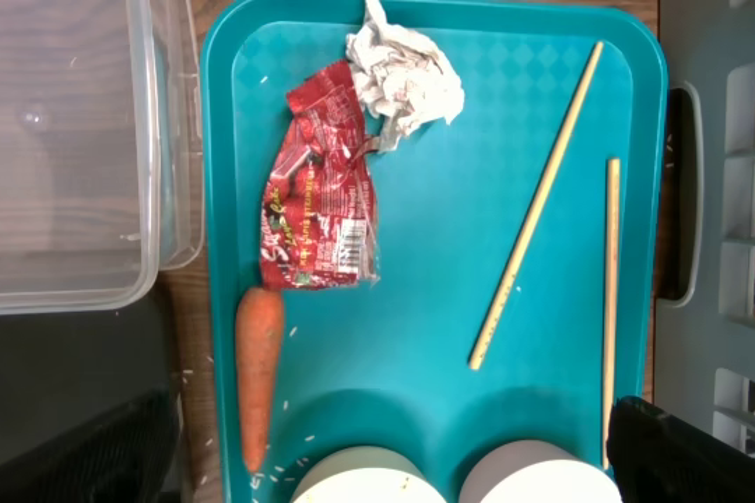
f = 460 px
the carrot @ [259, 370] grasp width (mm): 23
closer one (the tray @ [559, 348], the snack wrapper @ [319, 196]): snack wrapper
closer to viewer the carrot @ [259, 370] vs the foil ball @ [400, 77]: foil ball
